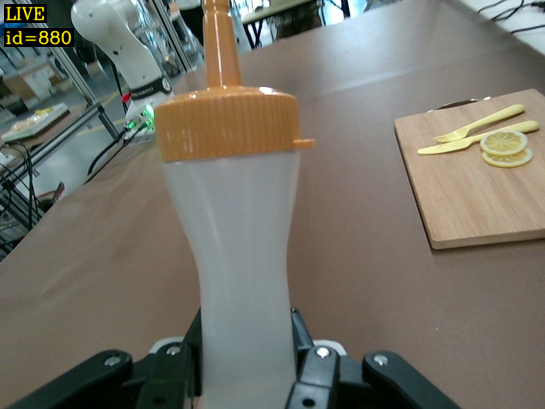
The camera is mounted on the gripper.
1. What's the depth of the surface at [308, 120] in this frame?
31.4 inches
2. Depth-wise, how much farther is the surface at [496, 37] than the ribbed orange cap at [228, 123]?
28.8 inches
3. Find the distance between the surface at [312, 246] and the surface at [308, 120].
16.3 inches
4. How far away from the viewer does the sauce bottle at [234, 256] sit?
3.9 inches
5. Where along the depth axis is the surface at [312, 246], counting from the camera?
18.9 inches
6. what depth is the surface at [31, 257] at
27.9 inches
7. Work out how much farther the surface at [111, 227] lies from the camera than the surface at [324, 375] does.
23.6 inches
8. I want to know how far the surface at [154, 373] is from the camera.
4.0 inches
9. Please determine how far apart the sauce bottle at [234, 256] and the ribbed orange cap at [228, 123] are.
1.5 inches
